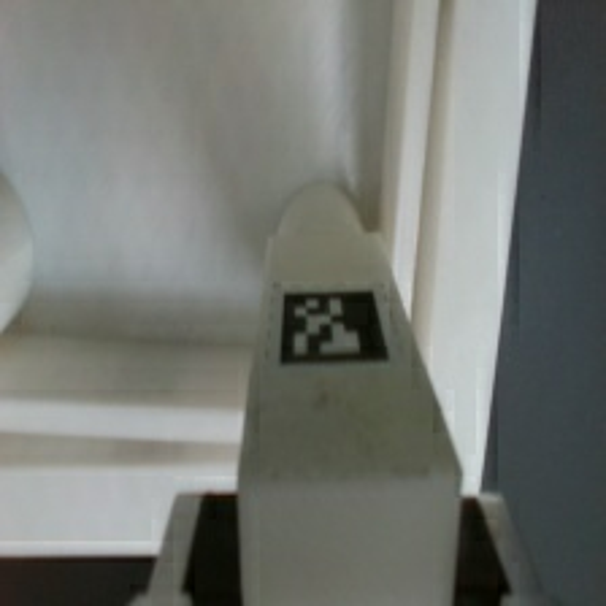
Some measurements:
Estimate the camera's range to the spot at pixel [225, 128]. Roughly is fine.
6 in

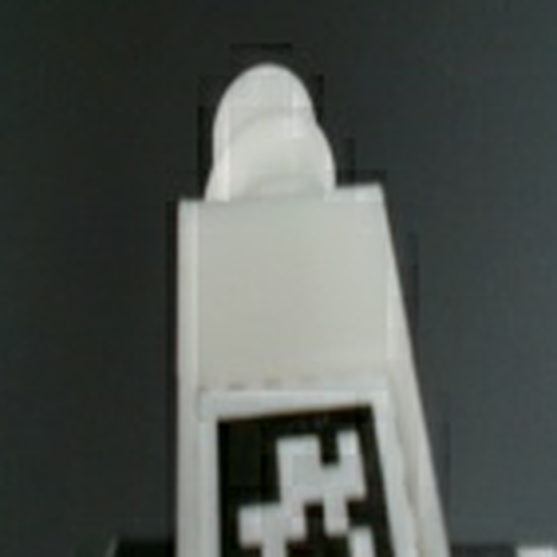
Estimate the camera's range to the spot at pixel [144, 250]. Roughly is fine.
7 in

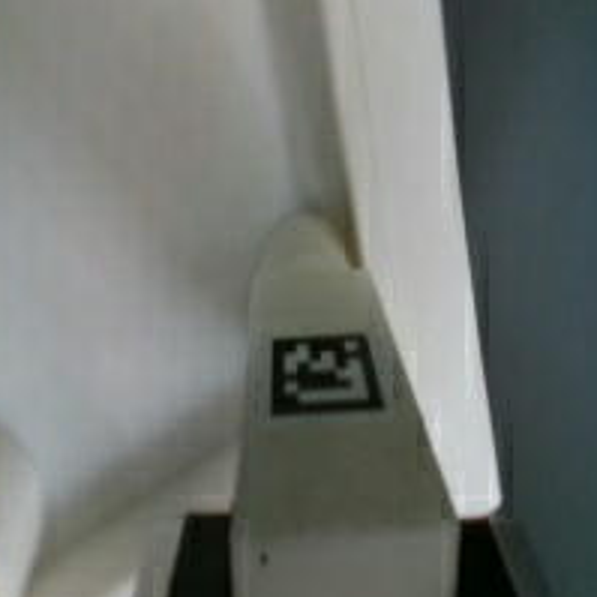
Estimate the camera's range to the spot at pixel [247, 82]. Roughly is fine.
6 in

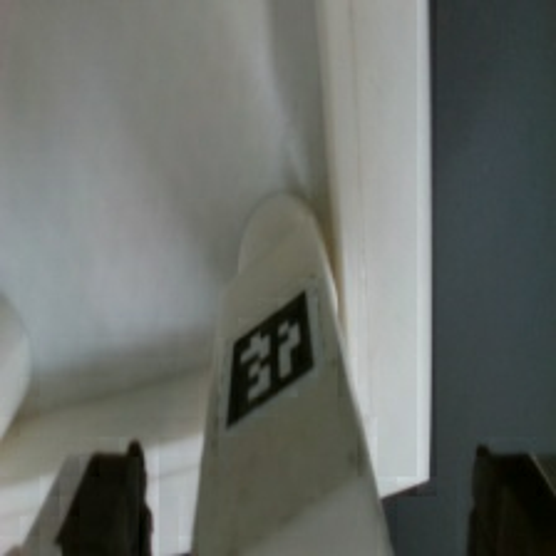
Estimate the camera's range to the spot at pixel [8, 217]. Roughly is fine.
6 in

